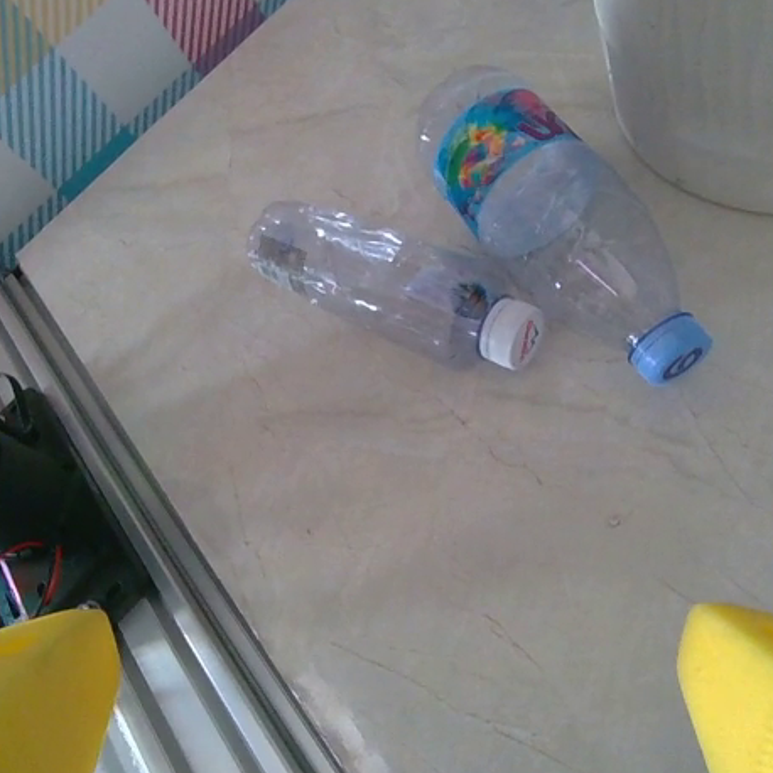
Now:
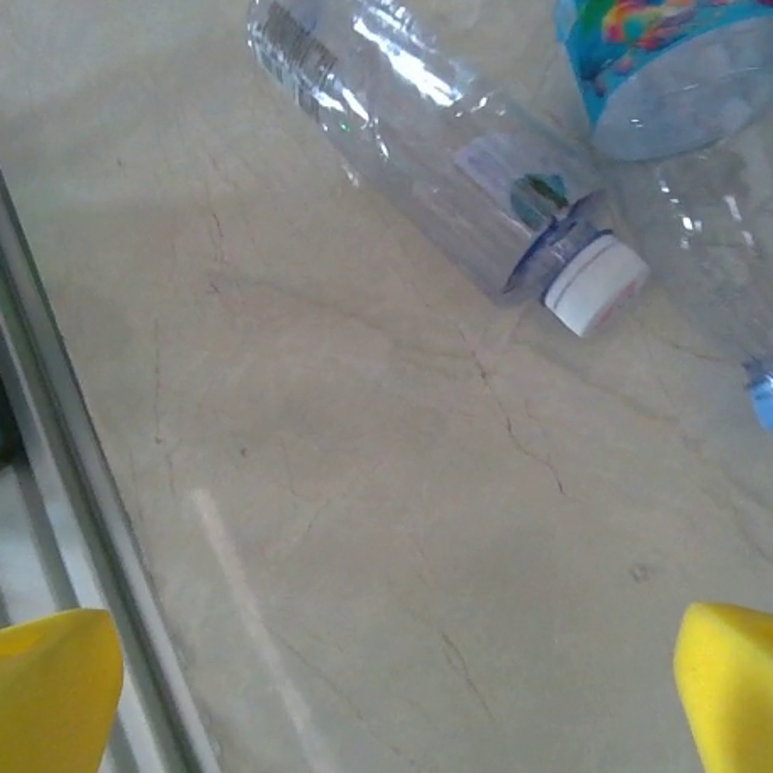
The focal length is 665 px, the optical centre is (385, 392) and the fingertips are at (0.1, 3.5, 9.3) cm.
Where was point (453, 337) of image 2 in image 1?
[435, 405]
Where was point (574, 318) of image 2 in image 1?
[500, 355]
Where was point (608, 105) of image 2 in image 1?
[479, 222]
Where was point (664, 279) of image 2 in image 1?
[564, 320]
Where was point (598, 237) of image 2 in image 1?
[498, 300]
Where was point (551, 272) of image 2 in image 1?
[477, 334]
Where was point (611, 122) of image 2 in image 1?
[487, 232]
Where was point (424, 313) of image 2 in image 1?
[412, 396]
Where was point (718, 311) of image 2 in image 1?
[599, 324]
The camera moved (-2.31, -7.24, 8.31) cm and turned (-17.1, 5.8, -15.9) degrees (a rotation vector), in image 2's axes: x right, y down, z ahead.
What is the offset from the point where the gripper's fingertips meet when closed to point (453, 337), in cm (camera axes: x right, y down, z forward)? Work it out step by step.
In image 1: (435, 405)
Lens distortion: small
Corrected for the turn = (435, 405) rotated by (17.1, -5.8, 15.9) degrees = (391, 209)
Disparity in y = 209 - 337 = -128 px
Pixels from centre = 209 - 392 = -183 px
Depth = (focal length × move down - pixels from centre × move ahead) / disparity = (665 × (-7.24) - (-183) × 8.31) / (-128) = (-4814.6 - (-1520.73)) / (-128) = -3293.87 / (-128) = 25.7 cm
Right of the camera = (x - centre x) × depth / focal length = (453 - 385) × 25.7 / 665 = 2.6 cm
Down from the camera = (y - centre y) × depth / focal length = (337 - 392) × 25.7 / 665 = -2.1 cm
From the fingertips = (right, down, depth) - fingertips = (2.6, -2.1, 25.7) - (0.1, 3.5, 9.3) = (2.5, -5.6, 16.4) cm
If I closed now, would that point be between the fingertips? no
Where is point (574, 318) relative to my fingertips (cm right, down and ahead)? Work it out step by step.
In image 1: (500, 355)
Lens distortion: small
Corrected for the turn = (500, 355) rotated by (17.1, -5.8, 15.9) degrees = (471, 177)
Disparity in y = 177 - 318 = -141 px
Pixels from centre = 177 - 392 = -215 px
Depth = (focal length × move down - pixels from centre × move ahead) / disparity = (665 × (-7.24) - (-215) × 8.31) / (-141) = (-4814.6 - (-1786.65)) / (-141) = -3027.95 / (-141) = 21.5 cm
Right of the camera = (x - centre x) × depth / focal length = (574 - 385) × 21.5 / 665 = 6.1 cm
Down from the camera = (y - centre y) × depth / focal length = (318 - 392) × 21.5 / 665 = -2.4 cm
From the fingertips = (right, down, depth) - fingertips = (6.1, -2.4, 21.5) - (0.1, 3.5, 9.3) = (6.0, -5.9, 12.2) cm
If I closed now, would that point be between the fingertips? no
